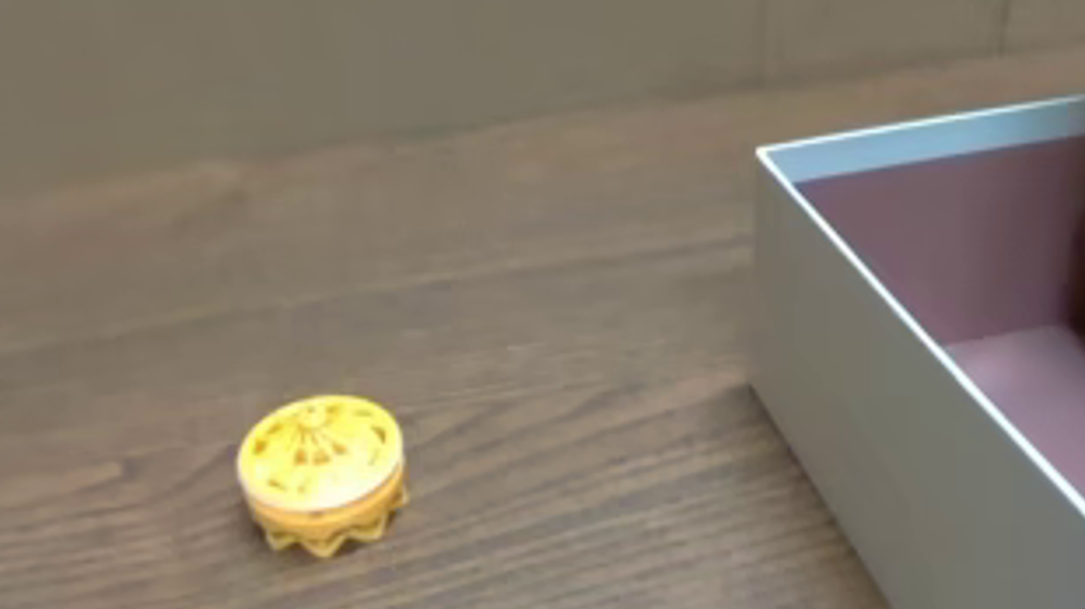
[request] Determine the physical width of the yellow round toy at column 323, row 453. (Unit: meters) Format: JSON
[reply] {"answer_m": 0.049}
[request] How far away does the yellow round toy at column 323, row 453 sit from the point where this was shot? (Unit: meters) Format: JSON
[reply] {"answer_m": 0.348}
